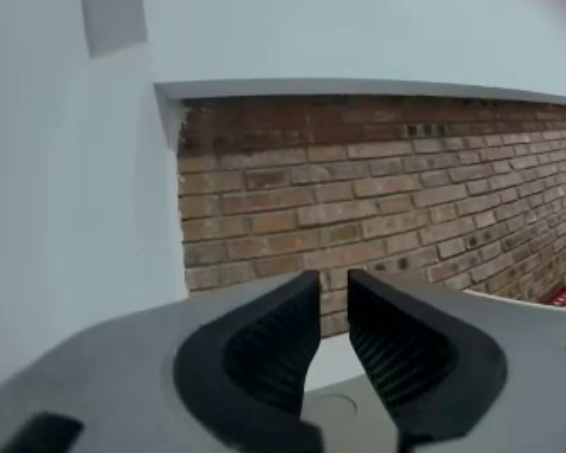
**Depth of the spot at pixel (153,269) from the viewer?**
Roughly 513mm

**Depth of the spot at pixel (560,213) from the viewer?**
Roughly 792mm

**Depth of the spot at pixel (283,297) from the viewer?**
Roughly 96mm

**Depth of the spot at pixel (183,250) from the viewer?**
Roughly 657mm

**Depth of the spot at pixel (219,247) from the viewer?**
Roughly 665mm

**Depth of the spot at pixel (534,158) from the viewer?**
Roughly 788mm

